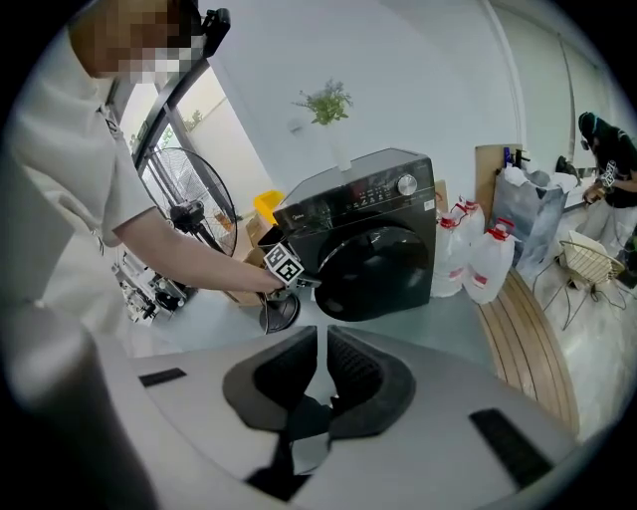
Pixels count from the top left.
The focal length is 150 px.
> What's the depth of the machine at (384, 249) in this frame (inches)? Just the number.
21.8
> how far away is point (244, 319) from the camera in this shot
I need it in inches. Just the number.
55.9
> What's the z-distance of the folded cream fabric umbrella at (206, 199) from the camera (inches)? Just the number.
can't see any folded cream fabric umbrella
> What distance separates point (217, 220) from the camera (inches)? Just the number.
62.5
